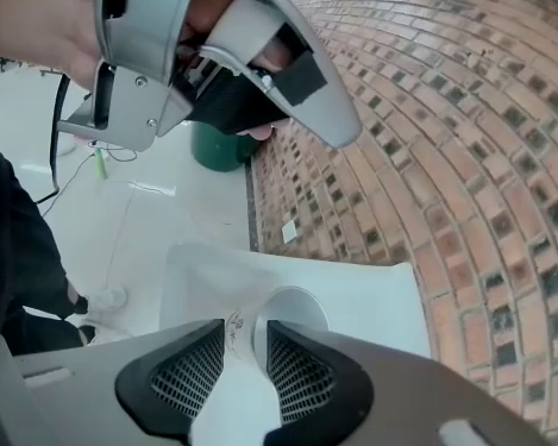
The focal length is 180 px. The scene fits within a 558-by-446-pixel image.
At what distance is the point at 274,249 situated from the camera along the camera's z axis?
962 mm

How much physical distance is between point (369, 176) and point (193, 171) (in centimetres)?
117.9

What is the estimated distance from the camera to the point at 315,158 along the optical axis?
798mm

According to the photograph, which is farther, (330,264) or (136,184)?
(136,184)

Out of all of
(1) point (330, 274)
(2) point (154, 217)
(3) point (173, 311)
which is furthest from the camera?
(2) point (154, 217)

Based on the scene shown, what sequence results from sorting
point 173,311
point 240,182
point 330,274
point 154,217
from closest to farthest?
point 173,311
point 330,274
point 154,217
point 240,182

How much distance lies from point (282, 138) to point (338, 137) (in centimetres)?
109.8

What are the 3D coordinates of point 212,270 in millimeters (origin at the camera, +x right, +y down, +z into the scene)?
(-72, 52, 182)

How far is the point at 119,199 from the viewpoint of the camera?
0.87m

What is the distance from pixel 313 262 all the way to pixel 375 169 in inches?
17.33

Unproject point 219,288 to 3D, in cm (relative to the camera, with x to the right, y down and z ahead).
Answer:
(-6.4, 7.2, 18.1)

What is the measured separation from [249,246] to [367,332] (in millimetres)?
928

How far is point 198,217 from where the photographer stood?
108.2cm

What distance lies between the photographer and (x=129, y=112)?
0.06 metres

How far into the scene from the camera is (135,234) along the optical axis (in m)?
0.83

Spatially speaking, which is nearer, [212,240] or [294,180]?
[294,180]

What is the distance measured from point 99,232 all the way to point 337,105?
124.6 cm

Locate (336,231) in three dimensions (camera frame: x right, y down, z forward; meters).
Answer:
(0.204, 0.028, 0.639)

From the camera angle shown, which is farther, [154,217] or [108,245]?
[154,217]

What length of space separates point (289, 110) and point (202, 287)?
0.18 metres

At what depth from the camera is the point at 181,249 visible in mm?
173

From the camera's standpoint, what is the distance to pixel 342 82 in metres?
0.07

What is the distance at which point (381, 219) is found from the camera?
19.71 inches
